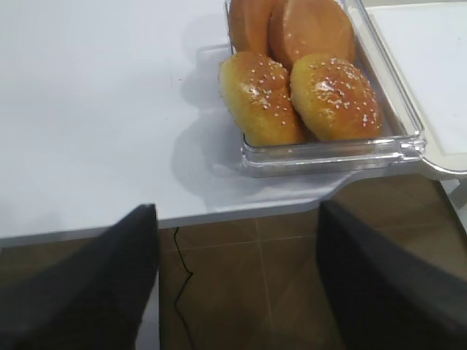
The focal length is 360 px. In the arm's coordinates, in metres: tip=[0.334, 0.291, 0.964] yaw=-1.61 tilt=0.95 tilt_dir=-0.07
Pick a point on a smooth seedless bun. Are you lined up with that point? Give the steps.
Smooth seedless bun: at (305, 27)
Going straight down, the gripper lands at: (227, 316)
Gap right in the picture ≈ 0.068 m
Gap up in the picture ≈ 0.229 m
Picture right, in the arm's axes = (cos(yaw), sin(yaw)) = (cos(-1.61), sin(-1.61)) = (-0.039, -0.999)
Picture up, in the arm's axes = (-sin(yaw), cos(yaw)) = (0.999, -0.039)
Move = gap right × picture right + gap up × picture up = 0.068 × (-0.039, -0.999) + 0.229 × (0.999, -0.039) = (0.226, -0.077) m
Goal = tip + move = (0.334, 0.291) + (0.226, -0.077) = (0.560, 0.214) m
Distance to move = √(0.226² + (-0.077)²) = 0.239 m
Lined up (within 0.02 m)? 0.239 ≥ 0.02, so no
